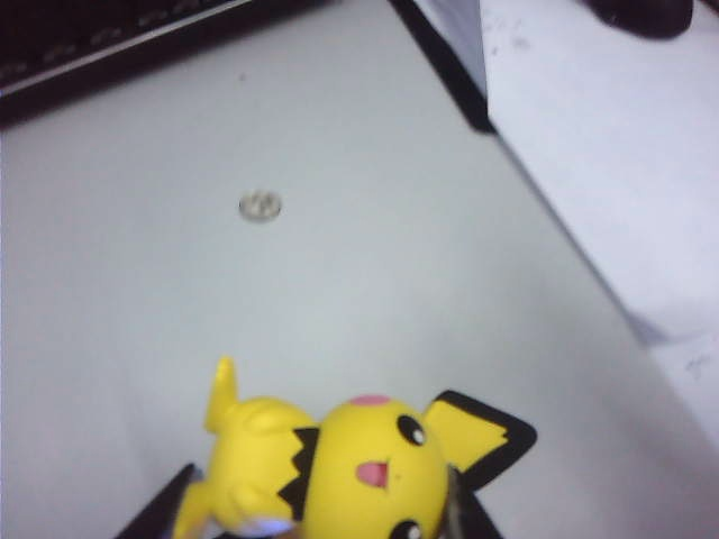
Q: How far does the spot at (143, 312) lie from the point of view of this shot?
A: 20.5 centimeters from the camera.
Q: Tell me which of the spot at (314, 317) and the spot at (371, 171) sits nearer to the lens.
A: Should be the spot at (314, 317).
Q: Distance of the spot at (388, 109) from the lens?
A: Depth: 28.7 centimeters.
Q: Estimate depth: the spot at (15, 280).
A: It's about 20.7 centimeters away.
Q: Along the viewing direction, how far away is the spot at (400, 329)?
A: That's 21.2 centimeters.
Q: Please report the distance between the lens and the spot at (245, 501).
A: 8.2 centimeters or so.
